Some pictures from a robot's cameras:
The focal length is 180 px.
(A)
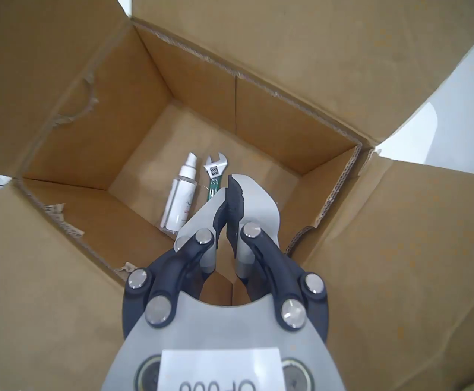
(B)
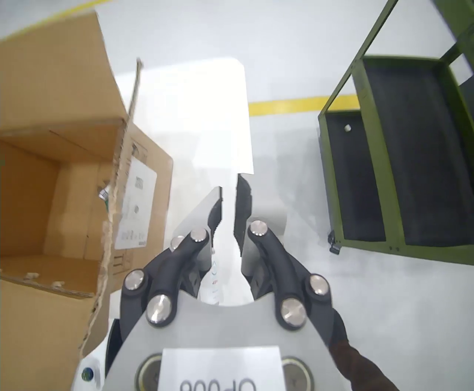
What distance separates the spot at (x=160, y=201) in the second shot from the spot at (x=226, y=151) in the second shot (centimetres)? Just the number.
17
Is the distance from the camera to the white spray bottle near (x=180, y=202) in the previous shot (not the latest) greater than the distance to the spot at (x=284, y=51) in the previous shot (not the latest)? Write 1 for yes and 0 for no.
1
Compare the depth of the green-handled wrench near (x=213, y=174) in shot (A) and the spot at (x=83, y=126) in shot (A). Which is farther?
green-handled wrench near (x=213, y=174) in shot (A)
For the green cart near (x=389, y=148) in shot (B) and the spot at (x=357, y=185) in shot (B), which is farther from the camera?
spot at (x=357, y=185) in shot (B)
